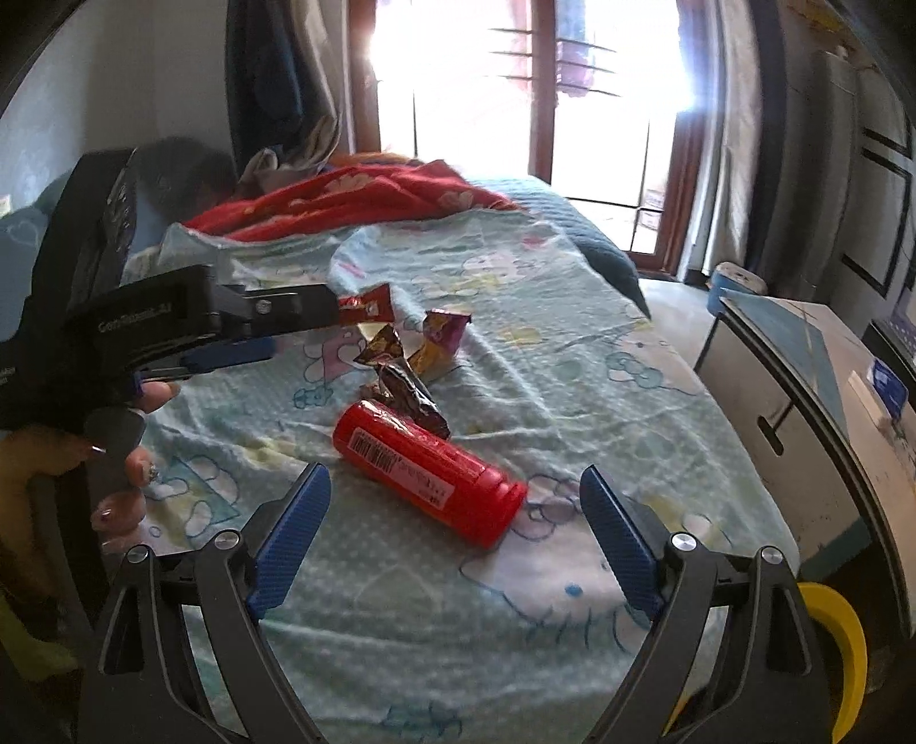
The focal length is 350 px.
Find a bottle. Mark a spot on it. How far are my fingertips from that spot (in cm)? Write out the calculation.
Where the fingertips would meet: pixel (458, 472), depth ≈ 12.9 cm
Bottle: pixel (430, 479), depth ≈ 14.6 cm
Forward = object depth − fingertip depth = 14.6 − 12.9 = 1.7 cm
Right of the fingertips ≈ -1.2 cm
Down from the fingertips ≈ 0.8 cm
Distance = √(forward² + right² + down²) = √(1.7² + (-1.2)² + 0.8²) = 2.2 cm
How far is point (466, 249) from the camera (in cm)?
39.2
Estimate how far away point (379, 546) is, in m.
0.139
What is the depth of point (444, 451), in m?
0.154
